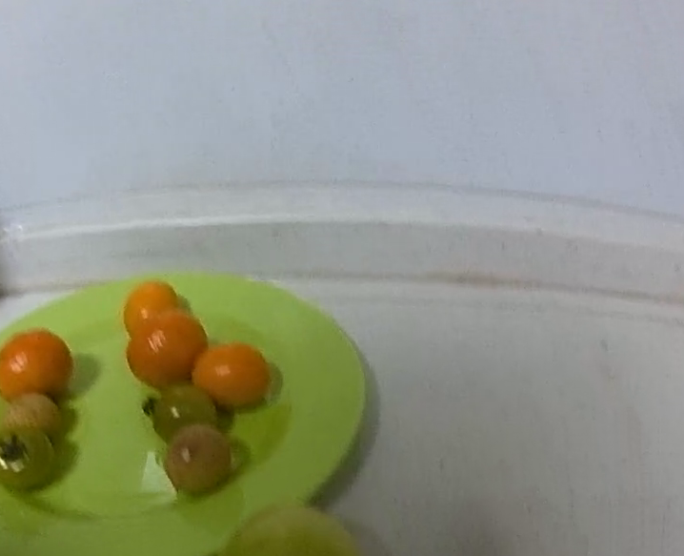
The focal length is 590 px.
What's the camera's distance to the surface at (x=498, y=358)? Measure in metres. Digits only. 0.329
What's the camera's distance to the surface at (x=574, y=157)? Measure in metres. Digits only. 0.380
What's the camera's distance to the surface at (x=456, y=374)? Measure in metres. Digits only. 0.312
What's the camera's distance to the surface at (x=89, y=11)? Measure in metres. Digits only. 0.320
